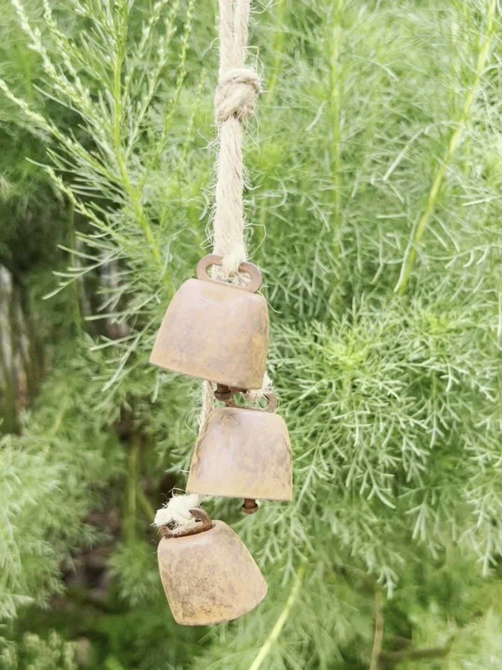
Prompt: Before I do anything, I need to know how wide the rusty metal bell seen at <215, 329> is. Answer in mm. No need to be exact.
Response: roughly 56mm

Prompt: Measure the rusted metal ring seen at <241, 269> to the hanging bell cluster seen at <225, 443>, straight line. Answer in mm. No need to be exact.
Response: roughly 82mm

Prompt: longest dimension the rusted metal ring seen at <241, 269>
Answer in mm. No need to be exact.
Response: roughly 31mm

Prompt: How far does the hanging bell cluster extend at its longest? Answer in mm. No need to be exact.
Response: roughly 172mm

